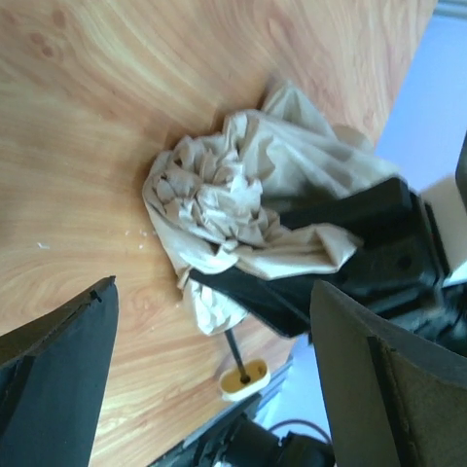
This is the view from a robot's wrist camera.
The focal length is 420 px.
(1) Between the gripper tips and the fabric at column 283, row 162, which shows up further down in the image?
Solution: The gripper tips
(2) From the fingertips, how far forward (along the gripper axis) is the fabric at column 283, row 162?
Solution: 11.3 centimetres
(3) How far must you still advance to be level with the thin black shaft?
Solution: 7.6 centimetres
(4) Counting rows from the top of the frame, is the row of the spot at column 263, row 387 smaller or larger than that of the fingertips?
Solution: Larger
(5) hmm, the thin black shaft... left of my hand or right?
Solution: Right
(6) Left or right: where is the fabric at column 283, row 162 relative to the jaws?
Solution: Right
